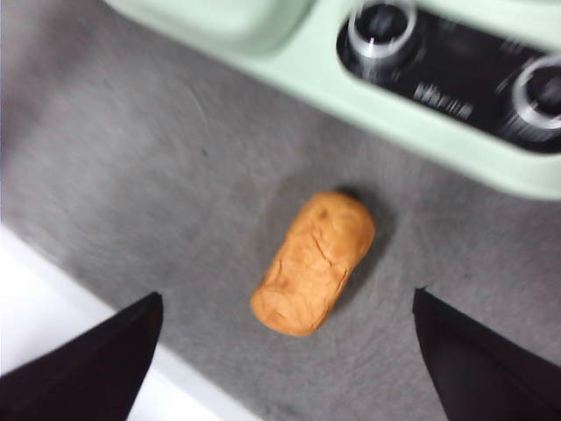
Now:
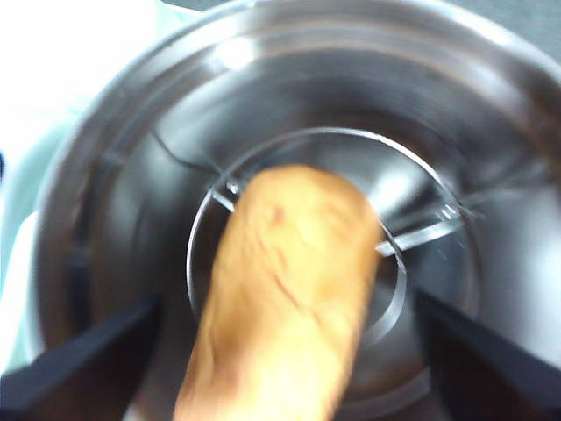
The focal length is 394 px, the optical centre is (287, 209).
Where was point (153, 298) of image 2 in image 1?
on the gripper
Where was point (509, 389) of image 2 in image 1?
on the gripper
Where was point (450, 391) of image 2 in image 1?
on the gripper
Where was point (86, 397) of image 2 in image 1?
on the gripper
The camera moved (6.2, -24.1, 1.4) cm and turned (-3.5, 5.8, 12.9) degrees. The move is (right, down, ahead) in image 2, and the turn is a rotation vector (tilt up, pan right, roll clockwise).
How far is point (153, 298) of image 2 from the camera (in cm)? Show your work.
Match in image 1: it moves with the camera, so can't triangulate
Estimated depth ≈ 11.8 cm
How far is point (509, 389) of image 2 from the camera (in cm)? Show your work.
Match in image 1: it moves with the camera, so can't triangulate
Estimated depth ≈ 7.8 cm
